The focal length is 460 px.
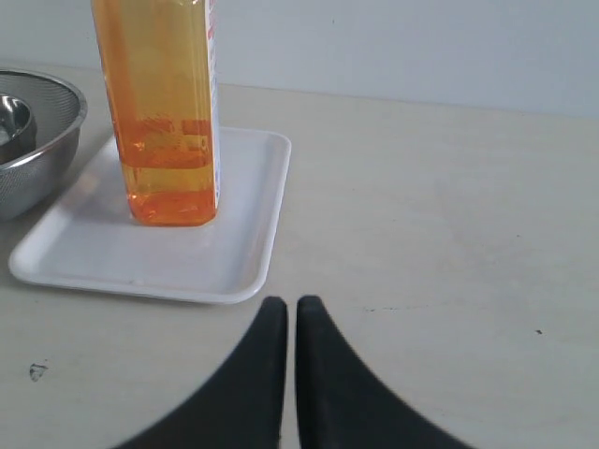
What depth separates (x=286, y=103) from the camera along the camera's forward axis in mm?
615

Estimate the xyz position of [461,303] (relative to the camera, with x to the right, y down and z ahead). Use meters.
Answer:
(0.120, 0.073, 0.339)

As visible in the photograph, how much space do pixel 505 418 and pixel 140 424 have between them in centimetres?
20.7

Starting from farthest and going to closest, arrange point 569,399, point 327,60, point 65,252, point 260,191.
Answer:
point 327,60, point 260,191, point 65,252, point 569,399

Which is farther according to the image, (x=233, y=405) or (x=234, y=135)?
(x=234, y=135)

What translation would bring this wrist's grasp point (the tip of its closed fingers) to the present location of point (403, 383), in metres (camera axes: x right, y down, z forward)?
(0.065, 0.078, 0.163)

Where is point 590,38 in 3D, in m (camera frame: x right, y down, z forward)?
(0.354, -0.201, 0.565)

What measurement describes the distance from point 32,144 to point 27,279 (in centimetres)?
14.4

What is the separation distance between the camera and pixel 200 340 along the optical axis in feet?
0.991

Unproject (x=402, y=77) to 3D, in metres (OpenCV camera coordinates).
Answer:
(0.140, -0.170, 0.620)

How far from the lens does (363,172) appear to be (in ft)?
1.579

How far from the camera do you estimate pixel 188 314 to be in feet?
1.046

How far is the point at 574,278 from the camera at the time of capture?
0.367 meters

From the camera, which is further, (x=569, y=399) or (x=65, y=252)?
(x=65, y=252)

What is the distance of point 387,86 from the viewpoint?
0.630 metres

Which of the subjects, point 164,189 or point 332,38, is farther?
point 332,38

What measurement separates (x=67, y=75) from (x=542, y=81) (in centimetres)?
64.1

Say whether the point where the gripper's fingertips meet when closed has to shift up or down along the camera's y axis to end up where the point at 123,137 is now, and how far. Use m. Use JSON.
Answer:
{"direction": "up", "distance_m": 0.081}

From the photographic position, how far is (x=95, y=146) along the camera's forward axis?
0.498 m

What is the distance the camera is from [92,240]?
1.230ft

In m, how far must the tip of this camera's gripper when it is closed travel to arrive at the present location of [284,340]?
0.027

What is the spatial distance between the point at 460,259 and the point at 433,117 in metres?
0.278

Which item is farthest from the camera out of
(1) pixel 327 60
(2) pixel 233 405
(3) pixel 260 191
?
(1) pixel 327 60

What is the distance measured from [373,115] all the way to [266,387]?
1.814ft

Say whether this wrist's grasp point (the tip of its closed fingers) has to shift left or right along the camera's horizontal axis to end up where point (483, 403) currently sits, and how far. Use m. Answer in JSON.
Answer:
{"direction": "right", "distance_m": 0.110}

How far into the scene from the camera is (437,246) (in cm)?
39.1

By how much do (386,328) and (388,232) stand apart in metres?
0.107
